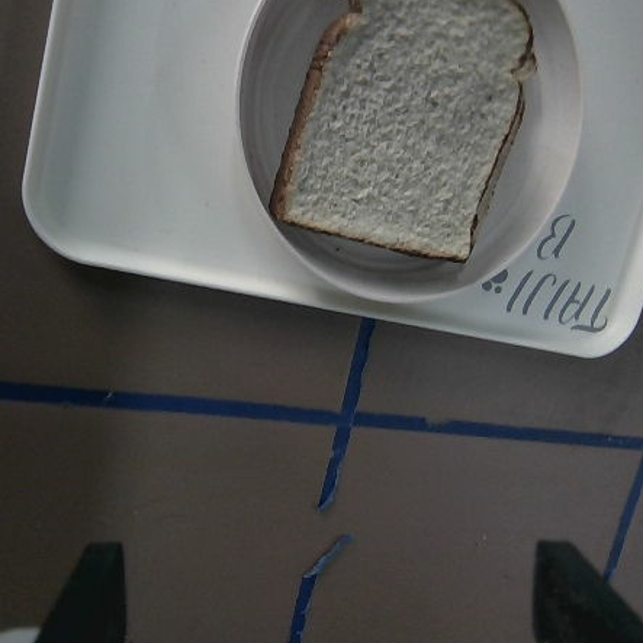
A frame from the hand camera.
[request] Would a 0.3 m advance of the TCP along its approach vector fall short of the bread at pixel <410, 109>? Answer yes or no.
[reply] no
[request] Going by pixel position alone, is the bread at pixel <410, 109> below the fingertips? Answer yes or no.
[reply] no
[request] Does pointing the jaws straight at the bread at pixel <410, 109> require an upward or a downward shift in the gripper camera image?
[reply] up
